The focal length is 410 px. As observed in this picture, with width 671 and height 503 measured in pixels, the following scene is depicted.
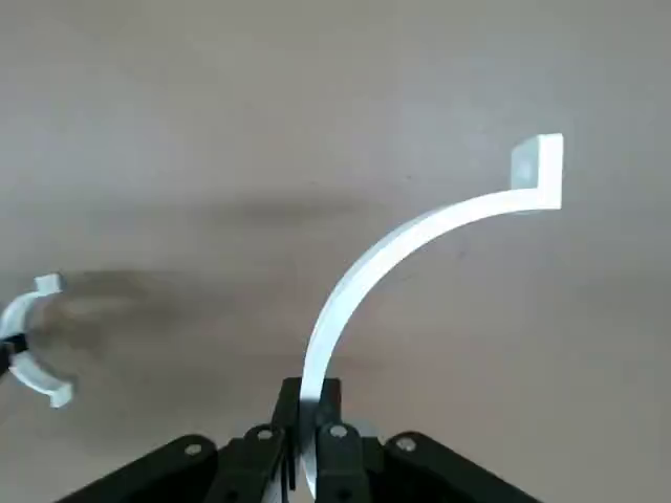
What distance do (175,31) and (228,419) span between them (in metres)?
0.447

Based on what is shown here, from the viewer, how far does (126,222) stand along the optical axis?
463 mm

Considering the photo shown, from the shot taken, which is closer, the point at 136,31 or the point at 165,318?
the point at 136,31

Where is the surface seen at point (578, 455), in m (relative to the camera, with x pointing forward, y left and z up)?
(0.479, -0.287, -0.241)

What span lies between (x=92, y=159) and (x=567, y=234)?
0.530 meters

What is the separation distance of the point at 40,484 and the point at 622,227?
78.0 cm

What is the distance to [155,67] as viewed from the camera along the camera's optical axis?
43.0cm

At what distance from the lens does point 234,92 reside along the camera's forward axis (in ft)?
1.409

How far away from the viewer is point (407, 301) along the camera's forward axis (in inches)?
18.15

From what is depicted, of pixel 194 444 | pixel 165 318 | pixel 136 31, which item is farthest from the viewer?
pixel 165 318

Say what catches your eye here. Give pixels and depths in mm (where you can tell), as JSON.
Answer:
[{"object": "wider white half-ring", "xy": [403, 245]}, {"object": "small clamp", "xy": [36, 376], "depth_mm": 469}]

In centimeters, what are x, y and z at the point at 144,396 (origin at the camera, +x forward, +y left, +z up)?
(50.2, 24.0, -17.9)

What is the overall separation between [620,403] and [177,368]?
523mm

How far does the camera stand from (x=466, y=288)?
454mm

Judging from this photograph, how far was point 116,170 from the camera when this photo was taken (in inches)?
17.81

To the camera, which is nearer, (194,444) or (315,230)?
(194,444)

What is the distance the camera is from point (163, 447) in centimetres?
10.4

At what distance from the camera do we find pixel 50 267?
18.81 inches
